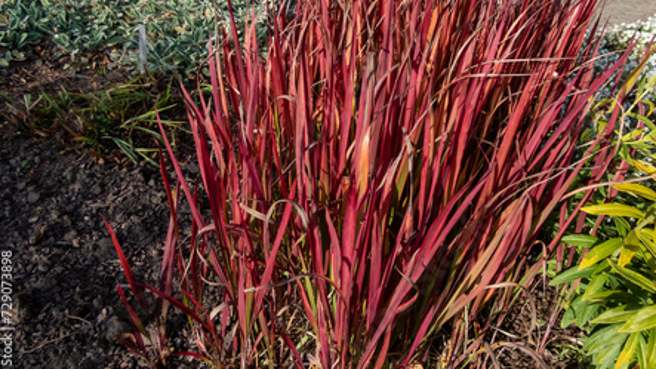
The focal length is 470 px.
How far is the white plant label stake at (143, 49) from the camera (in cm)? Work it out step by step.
Edge pixels: (142, 24), (143, 73)
Real span ≈ 27.4 cm
Apparent span = √((143 − 142)² + (73 − 24)²) = 49 px
Distance from the camera = focal length × real span / apparent span = 470 × 27.4 / 49 = 262.8 cm
